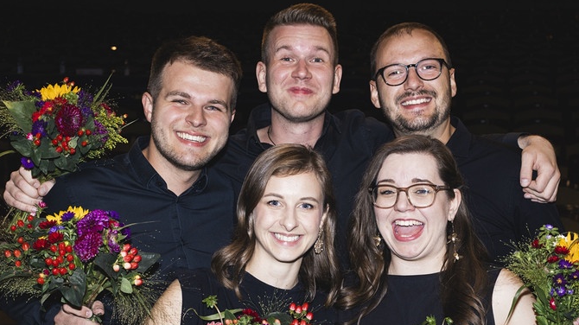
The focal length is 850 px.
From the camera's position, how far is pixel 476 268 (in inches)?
112

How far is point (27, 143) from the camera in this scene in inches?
124

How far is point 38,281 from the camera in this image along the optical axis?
2.54m

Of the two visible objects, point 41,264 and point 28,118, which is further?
point 28,118

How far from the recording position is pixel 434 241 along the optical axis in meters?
2.88

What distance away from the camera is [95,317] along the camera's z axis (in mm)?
2691

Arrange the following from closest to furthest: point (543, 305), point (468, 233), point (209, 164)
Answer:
point (543, 305) → point (468, 233) → point (209, 164)

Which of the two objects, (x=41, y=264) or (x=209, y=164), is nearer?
(x=41, y=264)

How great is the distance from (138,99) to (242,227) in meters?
8.57

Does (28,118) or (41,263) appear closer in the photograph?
(41,263)

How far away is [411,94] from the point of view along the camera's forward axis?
3.47 meters

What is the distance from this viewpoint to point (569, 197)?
7005mm

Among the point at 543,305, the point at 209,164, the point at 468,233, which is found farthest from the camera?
the point at 209,164

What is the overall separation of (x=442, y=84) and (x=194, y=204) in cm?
114

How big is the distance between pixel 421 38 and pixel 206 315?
5.24 ft

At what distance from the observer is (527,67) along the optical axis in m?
14.1

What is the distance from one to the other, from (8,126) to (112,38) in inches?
594

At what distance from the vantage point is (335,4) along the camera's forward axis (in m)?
20.9

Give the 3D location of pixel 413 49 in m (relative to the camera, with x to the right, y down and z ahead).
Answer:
(0.52, -0.48, 3.56)

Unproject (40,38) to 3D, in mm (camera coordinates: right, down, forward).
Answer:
(-5234, -2605, 18050)

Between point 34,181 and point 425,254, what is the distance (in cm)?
148

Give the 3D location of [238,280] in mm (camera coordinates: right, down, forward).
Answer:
(-172, 402, 2887)

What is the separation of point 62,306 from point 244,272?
603mm
